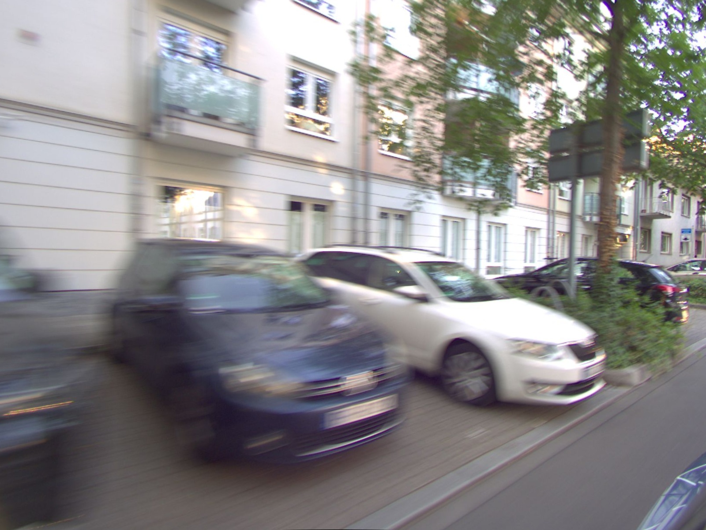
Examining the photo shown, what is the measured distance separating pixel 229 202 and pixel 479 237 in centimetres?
932

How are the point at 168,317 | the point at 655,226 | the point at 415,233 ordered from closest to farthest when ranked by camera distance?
1. the point at 168,317
2. the point at 415,233
3. the point at 655,226

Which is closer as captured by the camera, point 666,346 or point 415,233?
point 666,346

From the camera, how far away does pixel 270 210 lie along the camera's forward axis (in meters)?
9.60

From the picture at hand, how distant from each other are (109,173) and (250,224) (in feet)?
9.23

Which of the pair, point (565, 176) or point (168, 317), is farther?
point (565, 176)

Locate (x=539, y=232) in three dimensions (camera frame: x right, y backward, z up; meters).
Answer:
(7.84, -18.68, 1.34)

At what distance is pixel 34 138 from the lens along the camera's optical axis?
21.8 ft

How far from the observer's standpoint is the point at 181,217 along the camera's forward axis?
27.8 feet

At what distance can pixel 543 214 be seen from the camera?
18.5 meters

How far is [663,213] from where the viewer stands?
28.6 metres

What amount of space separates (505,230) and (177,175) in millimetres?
12518

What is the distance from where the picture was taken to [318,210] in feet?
35.2

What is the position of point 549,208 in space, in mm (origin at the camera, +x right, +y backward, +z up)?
(8299, -18806, 2312)

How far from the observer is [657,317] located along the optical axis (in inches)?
276

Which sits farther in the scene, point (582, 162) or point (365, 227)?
point (365, 227)

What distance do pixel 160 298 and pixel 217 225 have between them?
5.39 m

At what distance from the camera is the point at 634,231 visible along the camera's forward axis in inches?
1049

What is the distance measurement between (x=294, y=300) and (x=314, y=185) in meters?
6.87

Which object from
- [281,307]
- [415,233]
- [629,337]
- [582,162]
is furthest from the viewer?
[415,233]

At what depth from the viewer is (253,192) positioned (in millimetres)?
9273

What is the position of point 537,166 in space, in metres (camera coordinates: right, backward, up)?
(4.35, -10.47, 2.24)

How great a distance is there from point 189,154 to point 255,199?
63.9 inches
